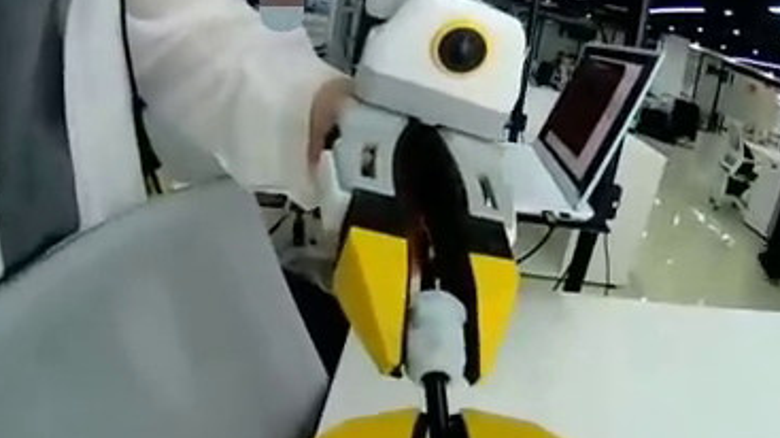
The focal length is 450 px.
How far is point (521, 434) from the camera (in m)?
0.09
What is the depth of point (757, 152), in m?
3.54
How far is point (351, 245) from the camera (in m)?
0.14
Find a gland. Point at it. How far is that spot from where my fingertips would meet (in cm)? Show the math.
Where the fingertips would meet: at (459, 418), depth ≈ 12.5 cm
Gland: at (434, 330), depth ≈ 13.3 cm
Ahead = object depth − fingertip depth = 13.3 − 12.5 = 0.8 cm
Right of the fingertips ≈ -0.8 cm
Down from the fingertips ≈ -2.6 cm
Total distance = √(ahead² + right² + down²) = √(0.8² + (-0.8)² + (-2.6)²) = 2.8 cm
